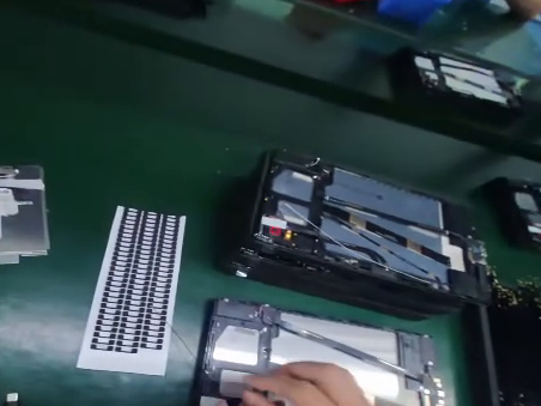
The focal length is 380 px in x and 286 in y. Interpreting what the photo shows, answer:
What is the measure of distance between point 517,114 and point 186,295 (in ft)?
2.834

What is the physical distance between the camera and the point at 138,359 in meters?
0.279

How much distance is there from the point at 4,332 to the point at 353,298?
13.31 inches

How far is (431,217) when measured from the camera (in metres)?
0.454

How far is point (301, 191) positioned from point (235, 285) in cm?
13.8

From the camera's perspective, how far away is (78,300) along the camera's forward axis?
29.4 cm

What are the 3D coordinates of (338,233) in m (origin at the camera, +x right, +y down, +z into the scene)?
(0.060, 0.038, 0.376)

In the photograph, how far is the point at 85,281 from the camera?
0.308 m

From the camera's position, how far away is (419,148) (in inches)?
30.72

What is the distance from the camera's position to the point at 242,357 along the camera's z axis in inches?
12.48

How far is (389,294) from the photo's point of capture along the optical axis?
39.6 cm

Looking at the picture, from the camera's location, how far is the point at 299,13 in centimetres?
96.0

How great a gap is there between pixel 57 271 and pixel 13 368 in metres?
0.116

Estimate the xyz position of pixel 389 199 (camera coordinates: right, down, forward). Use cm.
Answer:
(11.8, -0.1, 44.8)

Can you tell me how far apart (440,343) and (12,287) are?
18.57 inches

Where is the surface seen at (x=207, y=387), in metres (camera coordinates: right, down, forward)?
(-0.048, 0.208, 0.289)

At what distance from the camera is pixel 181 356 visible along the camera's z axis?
0.996 ft
